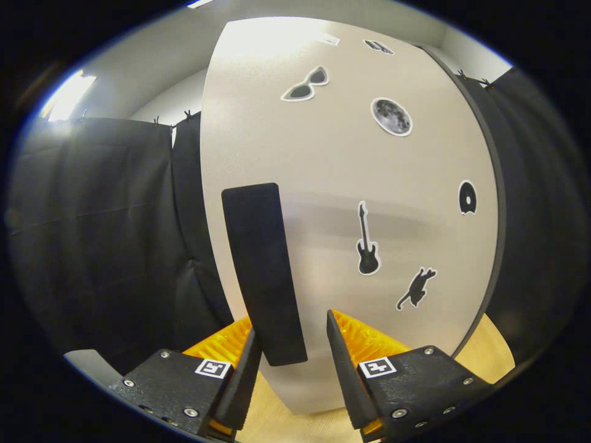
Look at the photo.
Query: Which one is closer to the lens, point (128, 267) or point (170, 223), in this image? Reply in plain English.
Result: It's point (128, 267).
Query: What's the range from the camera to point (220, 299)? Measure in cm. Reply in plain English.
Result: It's 109.2 cm away.
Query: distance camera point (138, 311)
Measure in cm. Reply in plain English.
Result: 73.5 cm from the camera.
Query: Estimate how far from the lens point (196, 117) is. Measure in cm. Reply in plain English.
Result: 103.1 cm from the camera.
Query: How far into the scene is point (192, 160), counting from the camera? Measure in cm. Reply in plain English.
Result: About 102.7 cm.
